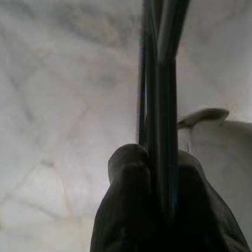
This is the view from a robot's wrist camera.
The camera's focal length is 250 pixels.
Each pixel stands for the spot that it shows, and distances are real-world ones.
how far apart the spot at x=30, y=163 and the spot at x=159, y=58
0.657 m
Give the depth of the spot at x=214, y=55 relative to the camera.
0.581 m
How far is the spot at x=30, y=163 from where the picture was taken?
0.655 m
Estimate depth: the spot at x=159, y=58.
0.065 m
Report the depth value at the spot at x=8, y=48.
0.611 m
What's the distance from my viewpoint to the spot at x=120, y=49?
0.592 m
